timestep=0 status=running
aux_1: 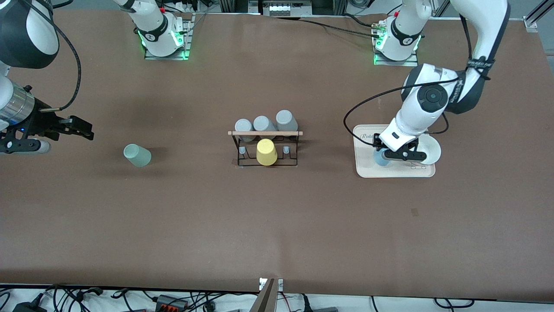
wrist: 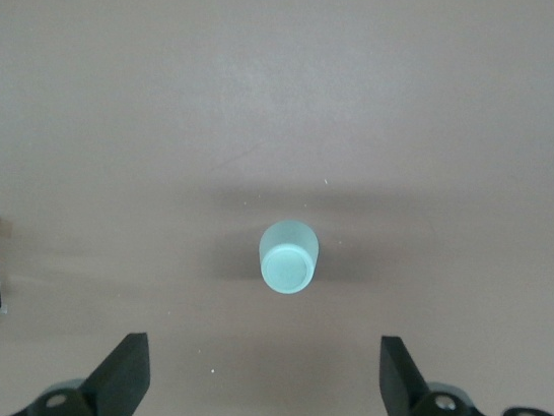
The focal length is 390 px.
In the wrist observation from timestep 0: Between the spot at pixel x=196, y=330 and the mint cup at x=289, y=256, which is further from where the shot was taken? the spot at pixel x=196, y=330
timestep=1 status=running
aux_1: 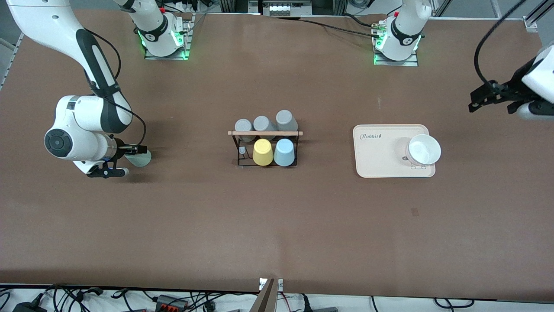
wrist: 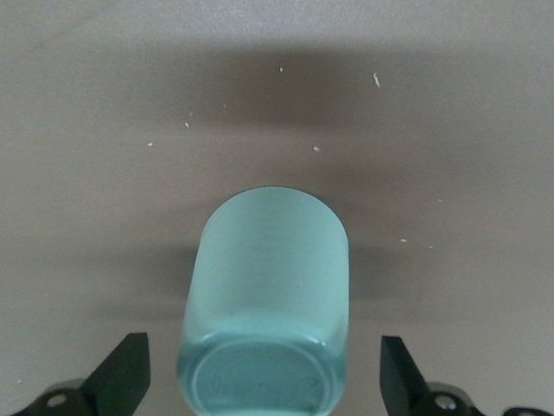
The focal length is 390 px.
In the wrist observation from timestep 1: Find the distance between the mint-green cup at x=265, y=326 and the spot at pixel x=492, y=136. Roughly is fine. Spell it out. thirteen centimetres
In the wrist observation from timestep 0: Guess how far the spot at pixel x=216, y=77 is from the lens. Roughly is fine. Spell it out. forty-seven centimetres
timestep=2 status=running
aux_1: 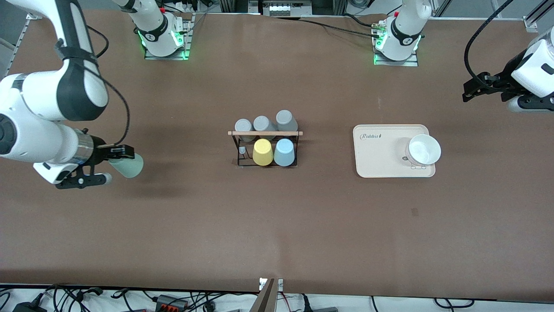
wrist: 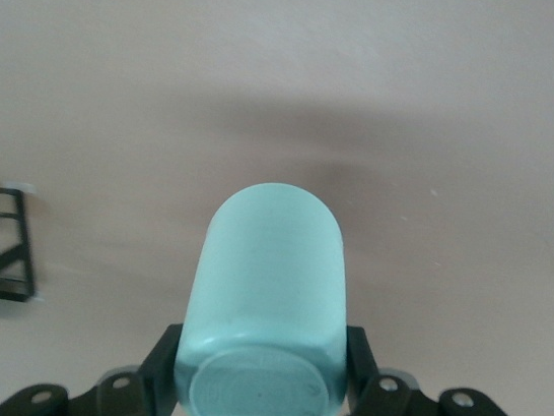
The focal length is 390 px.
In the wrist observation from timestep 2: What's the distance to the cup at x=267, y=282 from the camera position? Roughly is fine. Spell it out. fourteen centimetres
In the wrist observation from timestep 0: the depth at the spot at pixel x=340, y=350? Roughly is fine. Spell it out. fifty-three centimetres
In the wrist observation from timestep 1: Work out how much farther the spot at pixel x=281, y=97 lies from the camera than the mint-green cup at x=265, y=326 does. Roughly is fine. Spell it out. five centimetres
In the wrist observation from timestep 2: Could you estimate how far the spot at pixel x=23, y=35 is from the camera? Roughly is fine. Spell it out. thirty-seven centimetres
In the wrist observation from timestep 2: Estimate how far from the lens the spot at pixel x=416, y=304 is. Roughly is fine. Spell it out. forty-three centimetres
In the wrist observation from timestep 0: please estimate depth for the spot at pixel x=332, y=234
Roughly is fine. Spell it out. fifty centimetres
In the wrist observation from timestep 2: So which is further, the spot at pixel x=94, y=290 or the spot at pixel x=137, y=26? the spot at pixel x=94, y=290
